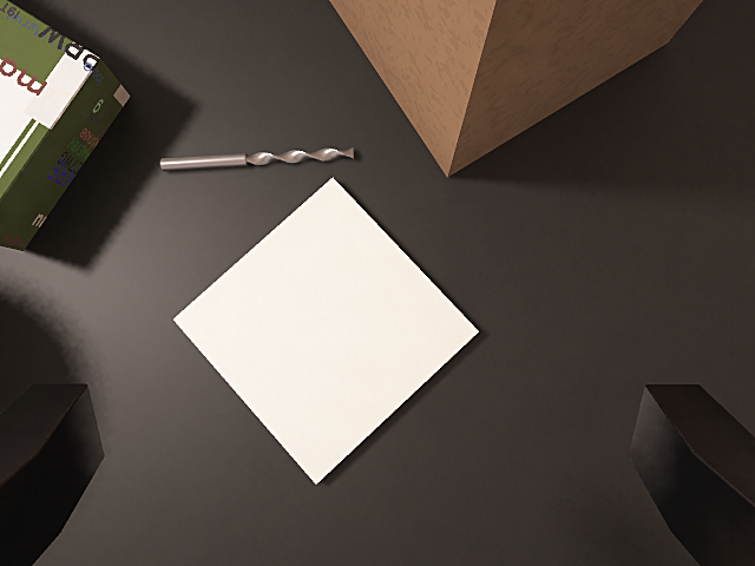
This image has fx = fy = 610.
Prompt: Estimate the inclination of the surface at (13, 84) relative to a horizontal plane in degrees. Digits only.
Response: 10

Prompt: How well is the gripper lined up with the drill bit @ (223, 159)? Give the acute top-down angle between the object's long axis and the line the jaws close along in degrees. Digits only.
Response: 3

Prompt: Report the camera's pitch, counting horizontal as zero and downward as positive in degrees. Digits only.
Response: 82

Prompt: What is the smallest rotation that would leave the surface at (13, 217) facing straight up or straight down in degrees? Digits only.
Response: 80

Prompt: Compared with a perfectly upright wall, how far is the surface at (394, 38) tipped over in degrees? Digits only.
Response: 0

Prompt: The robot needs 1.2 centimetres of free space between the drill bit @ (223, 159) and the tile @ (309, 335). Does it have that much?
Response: no

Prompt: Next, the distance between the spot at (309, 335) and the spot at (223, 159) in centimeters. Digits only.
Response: 7.6

